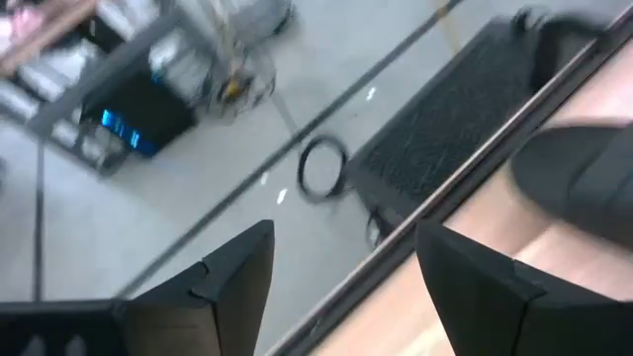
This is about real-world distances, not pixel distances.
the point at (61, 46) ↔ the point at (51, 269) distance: 1.4 m
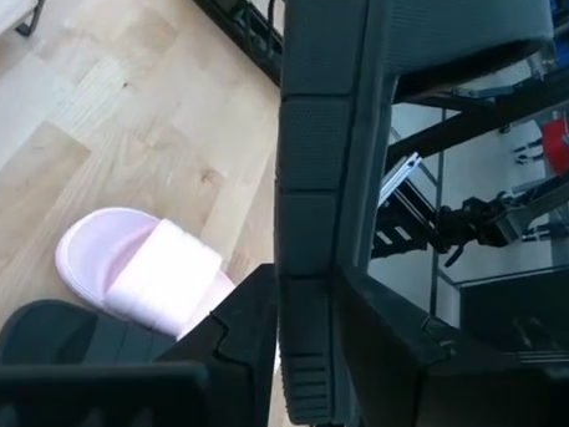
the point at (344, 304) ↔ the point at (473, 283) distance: 2.9 m
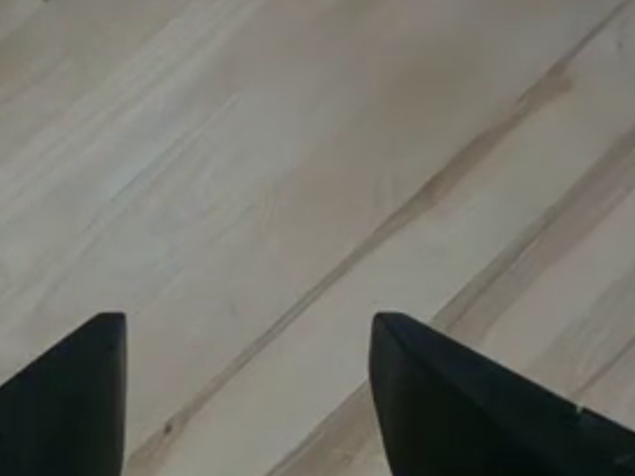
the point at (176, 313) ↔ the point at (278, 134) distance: 0.1 m
